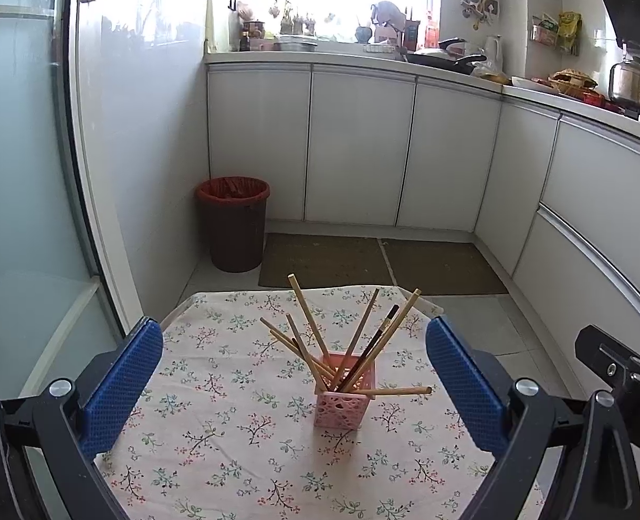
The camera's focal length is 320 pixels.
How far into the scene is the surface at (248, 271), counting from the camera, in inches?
47.1 in

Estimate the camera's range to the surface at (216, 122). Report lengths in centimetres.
113.6 cm

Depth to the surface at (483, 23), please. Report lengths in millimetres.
1298 mm

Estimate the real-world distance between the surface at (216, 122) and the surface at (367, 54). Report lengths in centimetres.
87.5 cm

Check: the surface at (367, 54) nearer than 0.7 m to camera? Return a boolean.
False

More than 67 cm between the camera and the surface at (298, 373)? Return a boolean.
False

